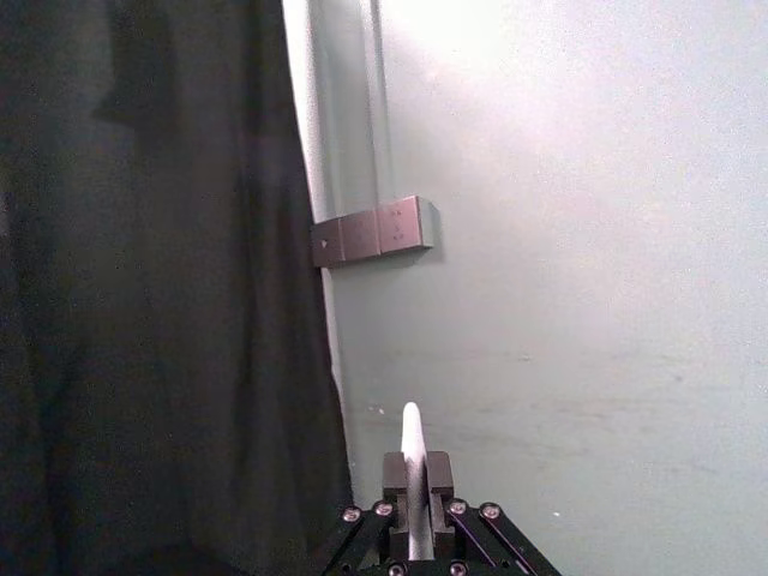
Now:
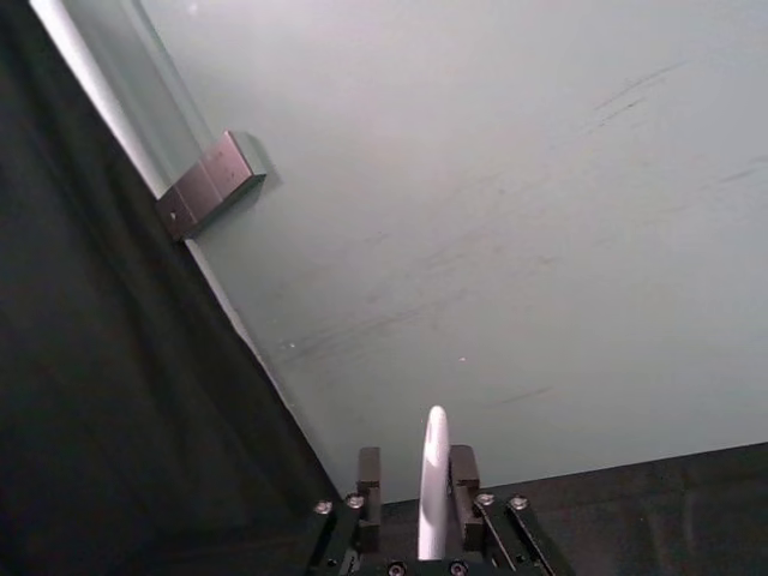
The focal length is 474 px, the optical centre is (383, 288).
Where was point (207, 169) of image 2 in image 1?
[377, 220]
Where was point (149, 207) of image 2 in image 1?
[305, 227]
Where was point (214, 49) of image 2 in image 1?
[433, 118]
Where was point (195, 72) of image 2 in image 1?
[405, 129]
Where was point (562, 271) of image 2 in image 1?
[711, 486]
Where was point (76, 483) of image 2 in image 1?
[141, 459]
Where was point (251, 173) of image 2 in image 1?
[421, 243]
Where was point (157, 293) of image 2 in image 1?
[279, 308]
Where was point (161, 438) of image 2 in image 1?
[226, 446]
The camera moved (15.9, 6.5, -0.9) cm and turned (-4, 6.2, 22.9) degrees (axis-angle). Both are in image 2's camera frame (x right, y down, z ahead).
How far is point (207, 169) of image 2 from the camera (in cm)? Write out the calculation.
Same point in image 1: (377, 220)
Lens distortion: small
Without the rotation = (377, 220) rotated by (4, -6.2, -22.9) degrees = (293, 204)
Parallax in x = 293 − 207 = 86 px
Pixels from centre = 293 − 383 = -90 px
Depth = (focal length × move right − pixels from centre × move ahead) / parallax = (474 × 15.9 − (-90) × (-0.9)) / 86 = (7536.6 − 81) / 86 = 7455.6 / 86 = 86.7 cm
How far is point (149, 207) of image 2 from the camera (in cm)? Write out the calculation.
Same point in image 1: (305, 227)
Lens distortion: small
Without the rotation = (305, 227) rotated by (4, -6.2, -22.9) degrees = (226, 239)
Parallax in x = 226 − 149 = 77 px
Pixels from centre = 226 − 383 = -157 px
Depth = (focal length × move right − pixels from centre × move ahead) / parallax = (474 × 15.9 − (-157) × (-0.9)) / 77 = (7536.6 − 141.3) / 77 = 7395.3 / 77 = 96.0 cm
